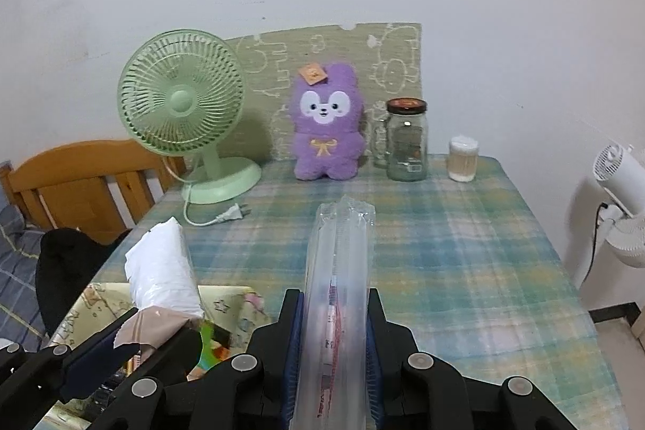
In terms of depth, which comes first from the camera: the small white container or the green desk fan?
green desk fan
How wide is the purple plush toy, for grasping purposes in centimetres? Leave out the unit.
11.8
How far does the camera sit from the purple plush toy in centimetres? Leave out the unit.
56.4
